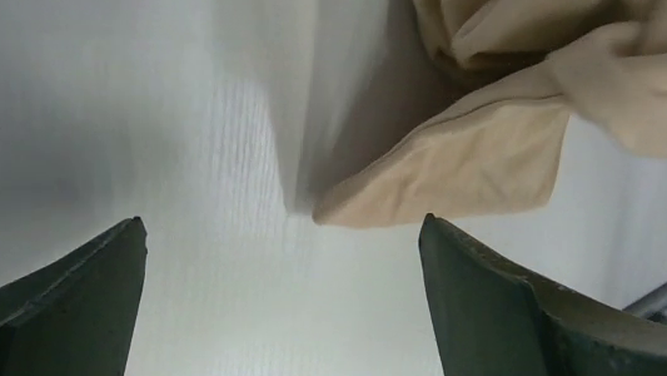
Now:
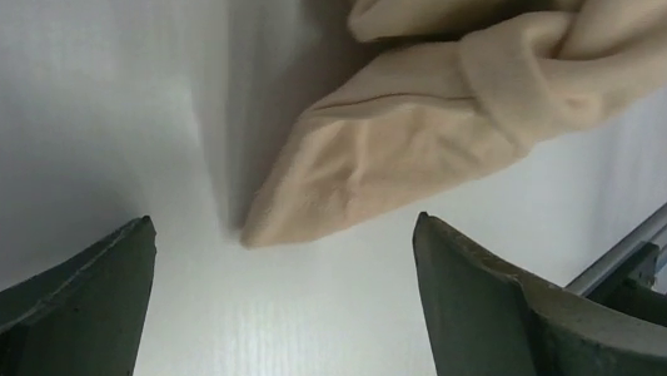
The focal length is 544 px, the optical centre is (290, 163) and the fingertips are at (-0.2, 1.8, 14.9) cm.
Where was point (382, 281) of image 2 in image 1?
[395, 299]
